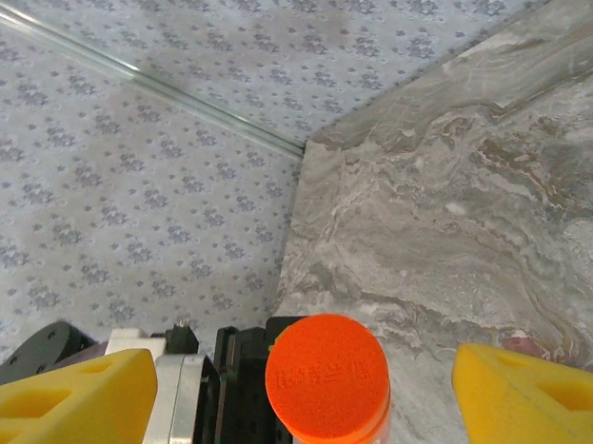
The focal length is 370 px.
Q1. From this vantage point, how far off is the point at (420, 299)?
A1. 48.8cm

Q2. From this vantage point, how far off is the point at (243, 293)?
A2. 84.6cm

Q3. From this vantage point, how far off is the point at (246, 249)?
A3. 86.7cm

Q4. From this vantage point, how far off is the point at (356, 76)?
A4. 68.2cm

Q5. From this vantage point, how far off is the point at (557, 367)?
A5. 7.6cm

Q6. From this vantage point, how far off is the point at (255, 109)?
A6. 85.7cm

